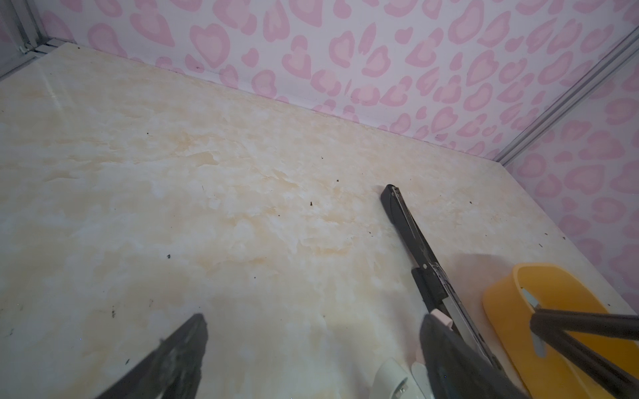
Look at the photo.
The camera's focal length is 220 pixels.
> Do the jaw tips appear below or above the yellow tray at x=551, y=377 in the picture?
Above.
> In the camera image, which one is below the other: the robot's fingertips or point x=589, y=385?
Point x=589, y=385.
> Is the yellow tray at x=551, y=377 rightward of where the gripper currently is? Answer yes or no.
Yes.
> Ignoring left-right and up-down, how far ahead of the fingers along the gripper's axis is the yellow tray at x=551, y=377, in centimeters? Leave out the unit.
7.3
